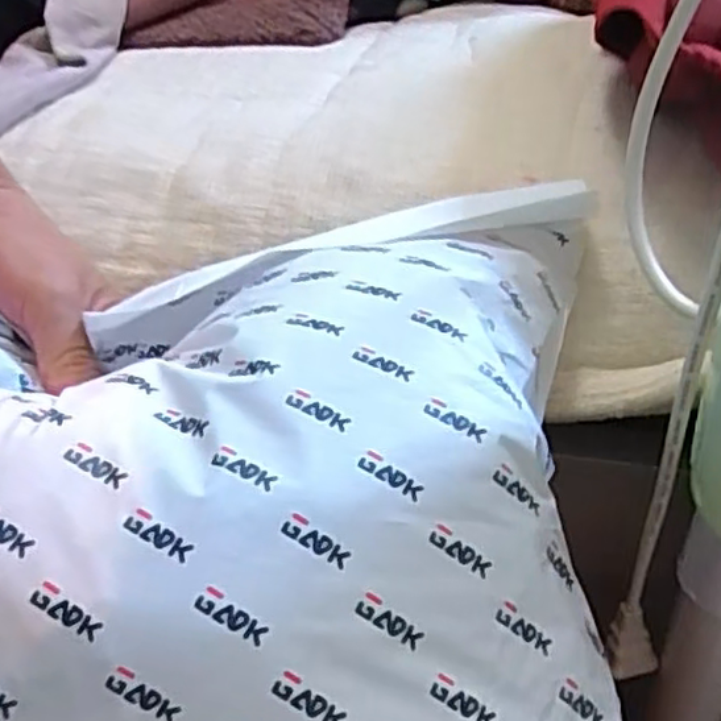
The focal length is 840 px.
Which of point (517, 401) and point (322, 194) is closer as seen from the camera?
point (517, 401)

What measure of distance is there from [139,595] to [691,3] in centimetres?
25.1

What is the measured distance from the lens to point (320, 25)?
1.893 feet

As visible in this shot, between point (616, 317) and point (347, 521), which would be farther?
point (616, 317)

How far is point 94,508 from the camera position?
231 millimetres

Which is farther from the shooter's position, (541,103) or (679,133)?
(541,103)

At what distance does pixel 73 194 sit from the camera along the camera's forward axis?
45.6 centimetres

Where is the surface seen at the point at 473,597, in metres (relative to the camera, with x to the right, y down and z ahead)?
(0.032, 0.066, 0.238)

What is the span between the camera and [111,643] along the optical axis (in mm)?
217

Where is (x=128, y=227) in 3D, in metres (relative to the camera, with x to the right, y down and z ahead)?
(-0.122, -0.070, 0.443)

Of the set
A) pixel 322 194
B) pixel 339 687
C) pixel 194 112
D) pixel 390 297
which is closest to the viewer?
pixel 339 687

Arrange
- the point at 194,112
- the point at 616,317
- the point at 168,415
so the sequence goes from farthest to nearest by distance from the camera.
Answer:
1. the point at 194,112
2. the point at 616,317
3. the point at 168,415

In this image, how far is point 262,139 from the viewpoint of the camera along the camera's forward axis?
462 mm

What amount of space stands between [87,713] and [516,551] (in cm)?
12.4

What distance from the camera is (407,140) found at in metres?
0.439

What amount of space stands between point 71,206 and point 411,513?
0.299 m

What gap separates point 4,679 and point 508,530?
14.1 cm

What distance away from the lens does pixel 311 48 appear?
1.869 feet

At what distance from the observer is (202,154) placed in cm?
46.1

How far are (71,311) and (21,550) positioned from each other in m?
0.165

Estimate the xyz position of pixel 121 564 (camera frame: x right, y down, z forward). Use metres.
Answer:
(-0.062, 0.053, 0.223)

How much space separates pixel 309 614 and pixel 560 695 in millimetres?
78

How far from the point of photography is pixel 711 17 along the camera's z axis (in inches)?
13.55
